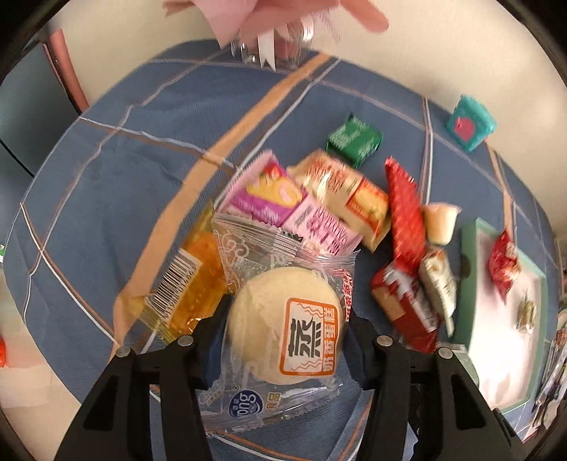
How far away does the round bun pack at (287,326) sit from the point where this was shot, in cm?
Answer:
8.6 cm or so.
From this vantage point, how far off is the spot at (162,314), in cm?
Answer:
About 11.6 cm.
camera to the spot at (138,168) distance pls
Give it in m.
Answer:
Its depth is about 0.195 m.
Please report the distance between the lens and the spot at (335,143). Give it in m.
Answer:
It's 0.191 m away.
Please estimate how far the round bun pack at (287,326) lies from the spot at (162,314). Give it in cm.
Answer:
That's roughly 8.4 cm.
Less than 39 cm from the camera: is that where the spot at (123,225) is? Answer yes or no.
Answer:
yes
